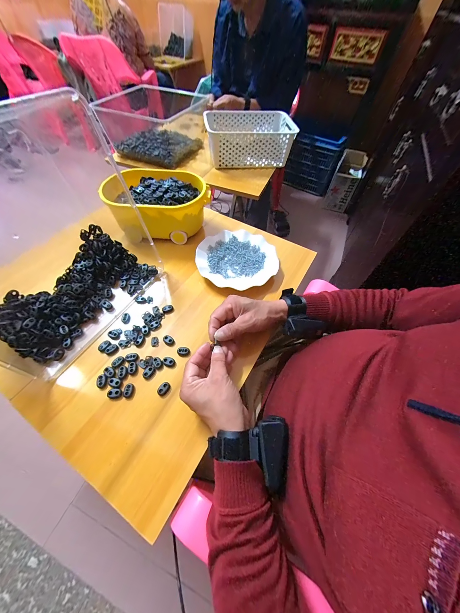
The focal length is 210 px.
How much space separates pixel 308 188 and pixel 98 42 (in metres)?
1.615

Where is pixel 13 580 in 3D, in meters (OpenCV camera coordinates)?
(-0.566, 0.718, 0.560)

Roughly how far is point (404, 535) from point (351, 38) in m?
1.896

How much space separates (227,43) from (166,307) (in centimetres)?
134.3

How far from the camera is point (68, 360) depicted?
0.369 meters

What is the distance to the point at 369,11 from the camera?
40.96 inches

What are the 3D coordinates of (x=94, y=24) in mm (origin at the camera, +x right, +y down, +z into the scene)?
(-871, -1812, 1372)

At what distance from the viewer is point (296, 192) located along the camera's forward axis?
1.633 meters

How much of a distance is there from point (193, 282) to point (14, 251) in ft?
5.292

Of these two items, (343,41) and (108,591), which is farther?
(343,41)

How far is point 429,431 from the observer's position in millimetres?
179

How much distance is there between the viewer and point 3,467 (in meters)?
0.688

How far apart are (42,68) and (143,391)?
8.479 feet

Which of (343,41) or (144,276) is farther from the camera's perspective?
(343,41)

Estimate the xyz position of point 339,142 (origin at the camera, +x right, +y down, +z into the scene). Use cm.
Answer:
(73.0, -110.1, 143.0)

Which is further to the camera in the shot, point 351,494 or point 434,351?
point 434,351

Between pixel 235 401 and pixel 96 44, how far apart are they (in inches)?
84.16

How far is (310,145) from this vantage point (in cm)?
148.7

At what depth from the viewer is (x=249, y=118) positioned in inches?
32.02

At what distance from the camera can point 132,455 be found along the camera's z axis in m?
0.299

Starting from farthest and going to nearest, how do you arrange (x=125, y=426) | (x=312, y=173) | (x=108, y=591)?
(x=312, y=173) → (x=108, y=591) → (x=125, y=426)

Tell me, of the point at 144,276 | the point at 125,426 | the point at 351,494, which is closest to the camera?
the point at 351,494

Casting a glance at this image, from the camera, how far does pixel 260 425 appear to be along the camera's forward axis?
10.29 inches
